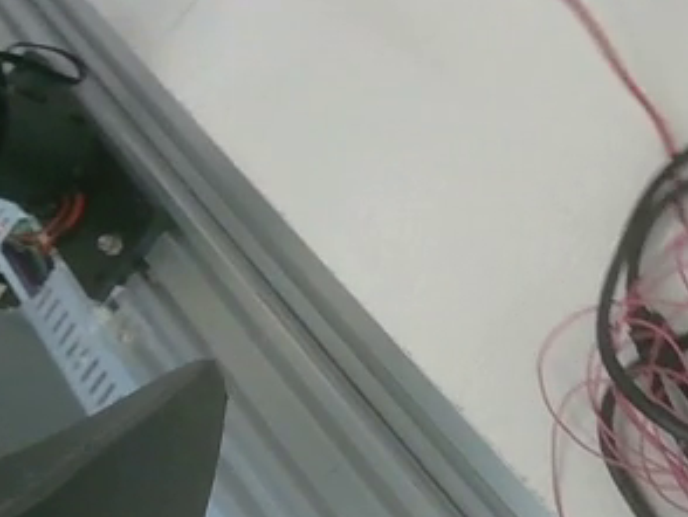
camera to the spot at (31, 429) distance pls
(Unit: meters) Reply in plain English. The depth of the spot at (31, 429) is 0.575 m.
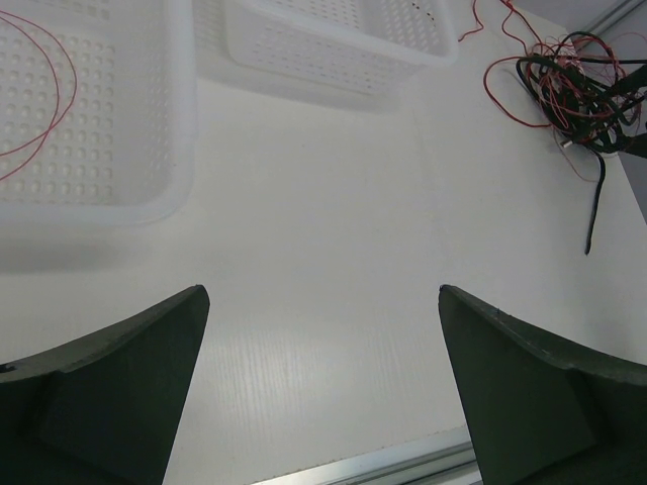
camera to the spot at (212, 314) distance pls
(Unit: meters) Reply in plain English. The depth of the spot at (212, 314) is 0.325 m.
